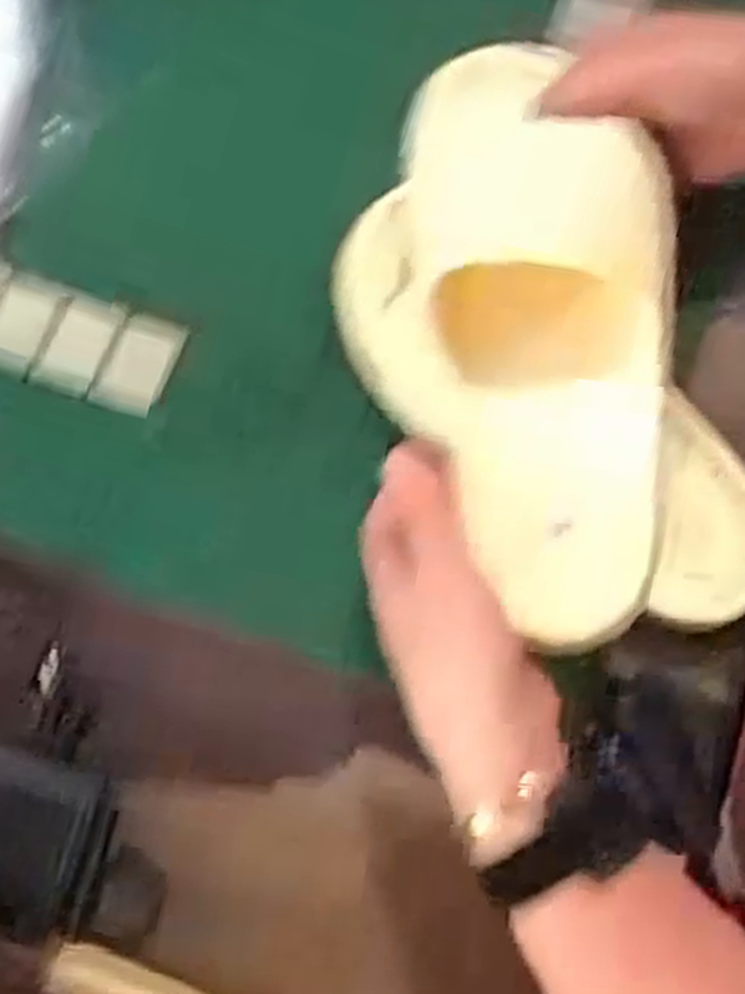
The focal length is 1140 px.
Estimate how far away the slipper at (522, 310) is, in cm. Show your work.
Opposite edges: (537, 45), (548, 651)
Actual span across the line of sight ≈ 23.2 cm
Apparent span = √((548 − 537)² + (651 − 45)²) = 606 px
Depth = focal length × actual span ÷ apparent span = 1140 × 23.2 ÷ 606 = 43.6 cm
